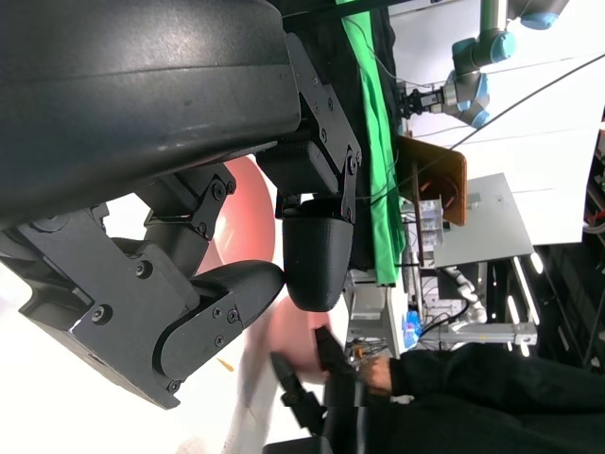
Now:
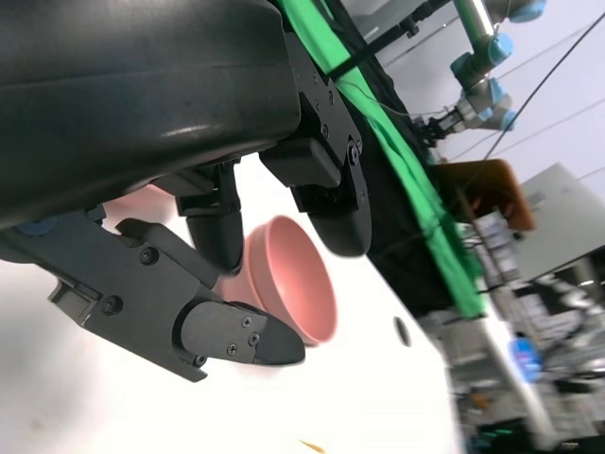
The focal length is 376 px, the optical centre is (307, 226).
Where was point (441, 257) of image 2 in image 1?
[378, 224]
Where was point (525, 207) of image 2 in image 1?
[463, 203]
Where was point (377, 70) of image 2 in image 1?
[385, 20]
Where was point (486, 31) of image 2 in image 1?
[498, 24]
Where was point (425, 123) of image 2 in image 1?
[407, 92]
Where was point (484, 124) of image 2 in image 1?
[458, 114]
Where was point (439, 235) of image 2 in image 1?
[383, 203]
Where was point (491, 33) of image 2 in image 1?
[501, 28]
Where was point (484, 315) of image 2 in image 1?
[393, 285]
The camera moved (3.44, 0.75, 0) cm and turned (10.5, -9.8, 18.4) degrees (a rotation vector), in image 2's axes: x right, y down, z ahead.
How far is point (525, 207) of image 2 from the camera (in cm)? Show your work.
In image 1: (463, 203)
Lens distortion: small
With the camera's turn undone = (463, 203) rotated by (-10.5, 9.8, -18.4) degrees = (537, 209)
Shift in x = 537 - 525 = 12 px
Pixels from centre = 537 - 307 = 230 px
Depth = (focal length · move right - pixels from centre · move ahead) / shift = (376 · 3.44 - 230 · 0) / 12 = (1293.44 - 0) / 12 = 1293.44 / 12 = 107.8 cm
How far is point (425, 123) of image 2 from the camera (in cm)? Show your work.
In image 1: (407, 92)
Lens distortion: small
With the camera's turn undone = (407, 92) rotated by (-10.5, 9.8, -18.4) degrees = (433, 126)
Shift in x = 433 - 425 = 8 px, too small to triangulate
Depth by eye ≈ 154.8 cm
